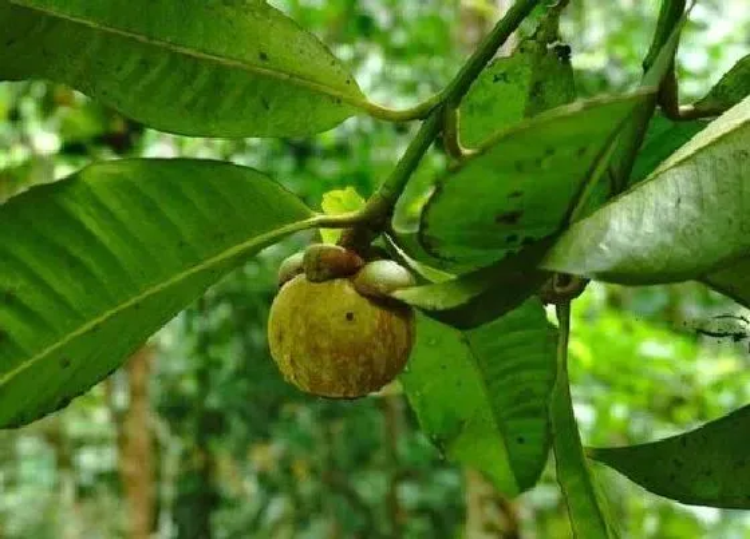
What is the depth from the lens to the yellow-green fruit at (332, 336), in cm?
54.9
